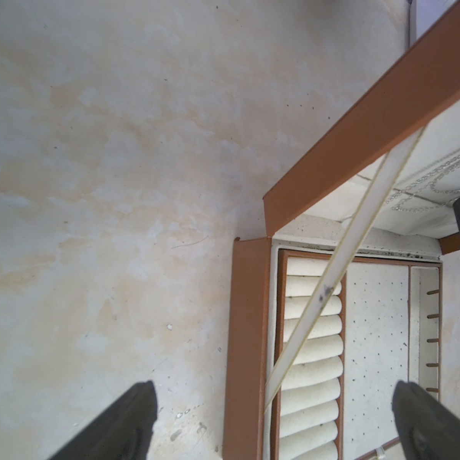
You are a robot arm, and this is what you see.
How far must the end effector move forward until its tips are level with the cream ribbon stay at (x=349, y=259)? Tell me briefly. That'd be 41 millimetres.
Is the cream ribbon stay at (x=349, y=259) left or right of the robot hand? Tell me briefly. Right, as far as I can tell.
Looking through the gripper camera, what's the vertical distance between the gripper's aim line and the cream ribbon stay at (x=349, y=259)? Tell me briefly. 28 millimetres up relative to the gripper axis.
